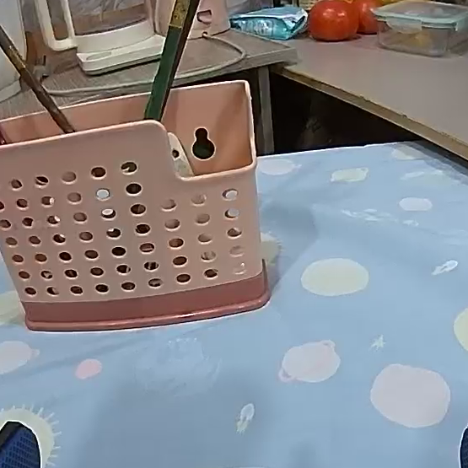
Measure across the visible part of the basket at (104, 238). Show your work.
True size ≈ 16.2 cm
Opposite edges: (103, 100), (136, 326)
Size in pixels = sqrt((136 - 103)^2 + (326 - 100)^2) = 228 px
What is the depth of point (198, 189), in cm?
31.4
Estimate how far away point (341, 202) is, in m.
0.477
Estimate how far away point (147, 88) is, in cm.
64.7
